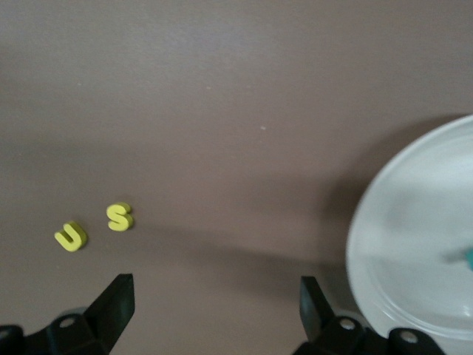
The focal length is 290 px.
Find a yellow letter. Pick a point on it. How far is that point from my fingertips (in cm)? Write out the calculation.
Where the fingertips would meet: at (219, 282), depth ≈ 16.4 cm
Yellow letter: at (117, 212), depth ≈ 25.2 cm
Ahead = object depth - fingertip depth = 25.2 - 16.4 = 8.8 cm
Right of the fingertips ≈ -9.6 cm
Down from the fingertips ≈ -3.0 cm
Distance = √(ahead² + right² + down²) = √(8.8² + (-9.6)² + (-3.0)²) = 13.4 cm
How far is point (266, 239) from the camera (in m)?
0.245
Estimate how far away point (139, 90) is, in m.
0.234
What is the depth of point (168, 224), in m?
0.256
